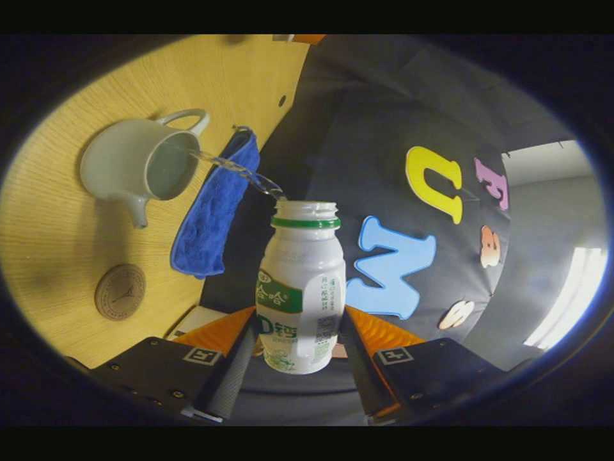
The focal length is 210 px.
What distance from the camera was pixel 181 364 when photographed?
0.178 feet

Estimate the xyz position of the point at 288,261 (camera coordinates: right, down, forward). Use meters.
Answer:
(-0.009, 0.018, 0.106)

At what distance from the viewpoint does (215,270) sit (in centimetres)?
43.1

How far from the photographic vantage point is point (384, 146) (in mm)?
665

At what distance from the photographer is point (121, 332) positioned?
0.521 feet

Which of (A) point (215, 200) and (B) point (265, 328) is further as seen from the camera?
(A) point (215, 200)

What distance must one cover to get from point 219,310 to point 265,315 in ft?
1.577

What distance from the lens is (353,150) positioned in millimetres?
651

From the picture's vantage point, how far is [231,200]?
1.316 feet

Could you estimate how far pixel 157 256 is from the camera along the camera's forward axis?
9.64 inches

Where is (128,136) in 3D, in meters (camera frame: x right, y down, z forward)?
(-0.136, -0.092, 0.105)

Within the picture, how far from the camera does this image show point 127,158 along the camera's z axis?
105 mm

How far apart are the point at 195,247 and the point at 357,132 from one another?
2.162 ft

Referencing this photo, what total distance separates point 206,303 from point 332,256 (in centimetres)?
53.3

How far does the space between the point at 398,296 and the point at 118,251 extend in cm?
66.1

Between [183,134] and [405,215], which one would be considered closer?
[183,134]

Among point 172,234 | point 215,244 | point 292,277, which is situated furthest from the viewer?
point 215,244
